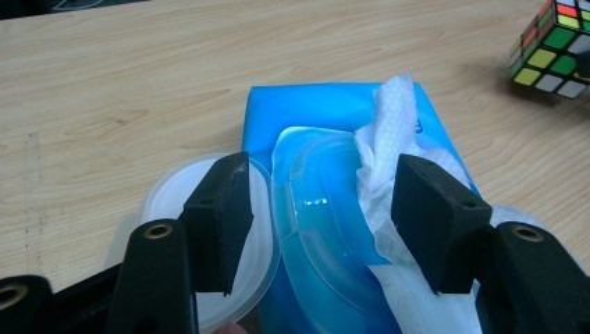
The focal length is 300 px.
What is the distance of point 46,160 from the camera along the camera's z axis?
21.6 centimetres

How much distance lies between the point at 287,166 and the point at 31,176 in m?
0.189

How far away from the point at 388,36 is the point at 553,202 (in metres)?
0.235

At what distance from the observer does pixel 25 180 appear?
205 mm

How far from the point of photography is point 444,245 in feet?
0.245

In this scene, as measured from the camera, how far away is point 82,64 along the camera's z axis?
0.932 ft

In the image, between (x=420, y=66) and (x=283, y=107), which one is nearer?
(x=283, y=107)

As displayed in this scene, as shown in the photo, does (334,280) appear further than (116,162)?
No

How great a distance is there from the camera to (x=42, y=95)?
256 millimetres

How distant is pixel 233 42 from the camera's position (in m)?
0.323

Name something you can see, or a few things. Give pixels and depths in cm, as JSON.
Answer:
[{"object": "white wipe", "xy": [393, 131], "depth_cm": 14.8}]

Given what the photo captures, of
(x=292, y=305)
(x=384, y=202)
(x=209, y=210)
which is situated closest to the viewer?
(x=209, y=210)

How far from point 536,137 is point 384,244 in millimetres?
238

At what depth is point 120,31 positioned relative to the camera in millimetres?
322

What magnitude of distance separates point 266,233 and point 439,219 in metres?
0.071

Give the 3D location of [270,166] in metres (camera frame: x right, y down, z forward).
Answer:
(-0.012, -0.001, 0.151)

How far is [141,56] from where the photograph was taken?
298 millimetres

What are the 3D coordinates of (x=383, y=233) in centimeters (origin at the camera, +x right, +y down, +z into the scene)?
(3.6, 2.7, 12.2)
